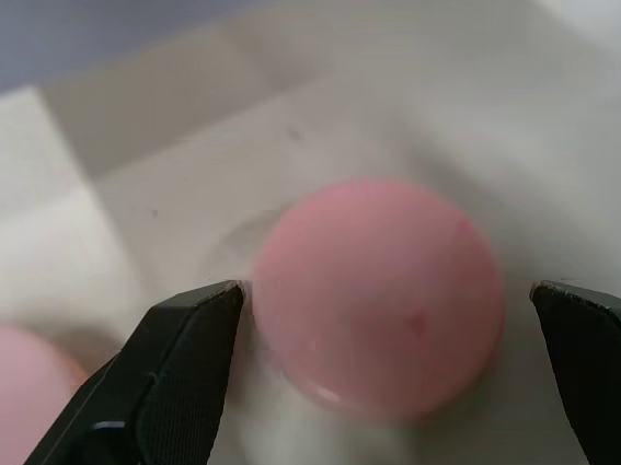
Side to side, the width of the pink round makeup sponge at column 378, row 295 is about 5 centimeters.
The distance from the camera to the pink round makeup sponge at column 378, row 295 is 9 centimeters.
